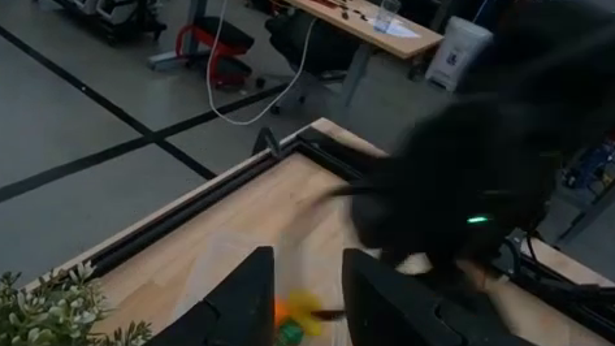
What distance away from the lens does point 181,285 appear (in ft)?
1.593

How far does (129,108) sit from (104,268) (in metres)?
2.321

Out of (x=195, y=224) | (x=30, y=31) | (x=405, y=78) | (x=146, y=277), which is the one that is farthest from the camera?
(x=405, y=78)

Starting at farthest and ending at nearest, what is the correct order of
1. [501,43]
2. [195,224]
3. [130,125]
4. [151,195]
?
[130,125] → [151,195] → [195,224] → [501,43]

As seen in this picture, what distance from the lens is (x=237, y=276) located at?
0.085 m

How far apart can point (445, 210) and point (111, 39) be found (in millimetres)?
3577

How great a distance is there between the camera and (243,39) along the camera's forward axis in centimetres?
332.2

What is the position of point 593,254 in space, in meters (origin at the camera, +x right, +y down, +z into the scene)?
(1.765, 0.508, 2.715)

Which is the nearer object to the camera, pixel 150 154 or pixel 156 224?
pixel 156 224

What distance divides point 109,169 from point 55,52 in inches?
52.50

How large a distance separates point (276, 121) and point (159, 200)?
1.267 m

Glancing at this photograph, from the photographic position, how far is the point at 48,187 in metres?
1.797

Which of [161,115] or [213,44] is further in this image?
[213,44]

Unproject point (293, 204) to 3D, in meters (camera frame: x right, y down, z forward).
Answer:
(-0.025, 0.054, 0.705)

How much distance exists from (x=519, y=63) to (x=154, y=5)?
3.757 meters

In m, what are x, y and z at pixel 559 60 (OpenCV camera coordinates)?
(0.144, -0.064, 0.258)

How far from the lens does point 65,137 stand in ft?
6.954

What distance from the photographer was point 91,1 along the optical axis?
10.616 ft

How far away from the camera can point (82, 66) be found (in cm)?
276.3

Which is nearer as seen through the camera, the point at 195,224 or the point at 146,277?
the point at 146,277

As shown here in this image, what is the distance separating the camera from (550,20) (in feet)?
0.873

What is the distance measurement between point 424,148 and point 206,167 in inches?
85.37

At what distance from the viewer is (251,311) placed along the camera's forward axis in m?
0.069
